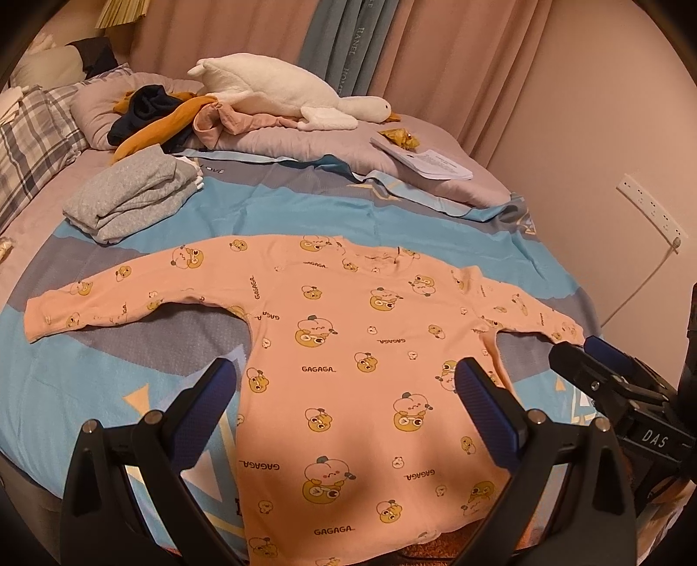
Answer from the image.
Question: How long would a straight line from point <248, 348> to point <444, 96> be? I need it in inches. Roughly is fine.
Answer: 62 inches

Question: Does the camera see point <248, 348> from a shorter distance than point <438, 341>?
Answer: Yes

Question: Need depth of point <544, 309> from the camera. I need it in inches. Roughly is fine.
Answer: 19 inches

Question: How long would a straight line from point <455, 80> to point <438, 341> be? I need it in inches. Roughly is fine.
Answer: 60 inches

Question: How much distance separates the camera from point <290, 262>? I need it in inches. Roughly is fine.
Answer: 14 inches

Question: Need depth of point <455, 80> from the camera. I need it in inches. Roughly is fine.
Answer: 43 inches

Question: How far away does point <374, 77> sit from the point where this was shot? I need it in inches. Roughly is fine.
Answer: 42 inches

